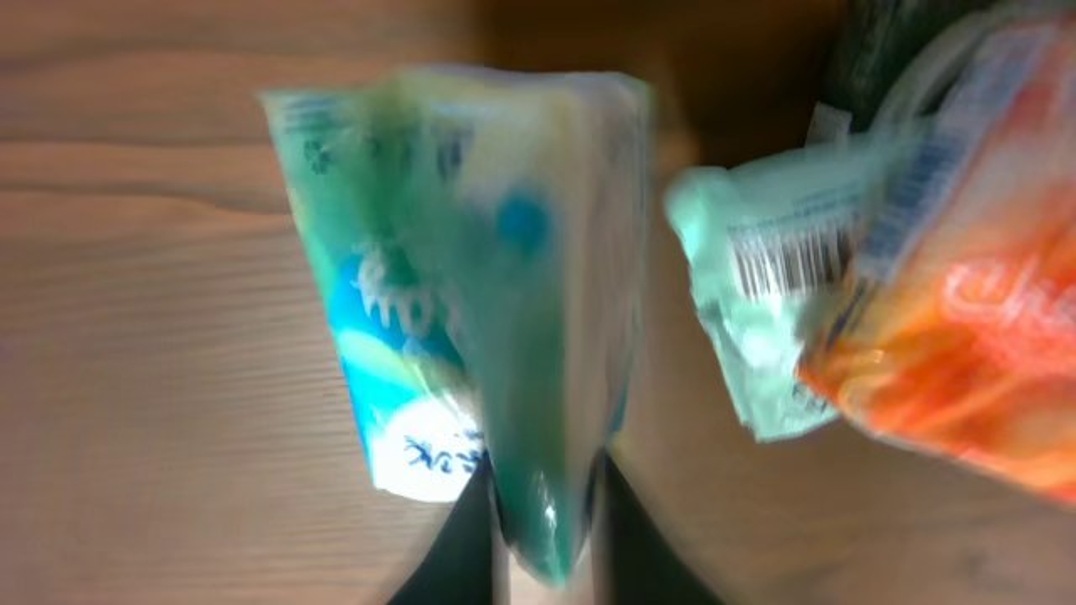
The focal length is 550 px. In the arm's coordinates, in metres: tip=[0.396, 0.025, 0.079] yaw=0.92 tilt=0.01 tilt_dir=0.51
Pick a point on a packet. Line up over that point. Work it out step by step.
Packet: at (938, 360)
Going straight down, the gripper lands at: (531, 290)
Offset right in the image ≈ 0.072 m
Offset up in the image ≈ 0.023 m (measured in the arm's xy plane; from this camera angle, the point appears below the landing spot)
Image right, in the arm's axes = (cos(yaw), sin(yaw)) = (cos(0.92), sin(0.92)) = (0.606, 0.796)
Image up, in the arm's axes = (-sin(yaw), cos(yaw)) = (-0.796, 0.606)
Move = offset right × image right + offset up × image up = 0.072 × (0.606, 0.796) + 0.023 × (-0.796, 0.606) = (0.025, 0.071) m
Target = tip + move = (0.396, 0.025) + (0.025, 0.071) = (0.421, 0.096) m
Length of the move = √(0.025² + 0.071²) = 0.075 m
Lined up already (within 0.02 m)? 0.075 ≥ 0.02, so no
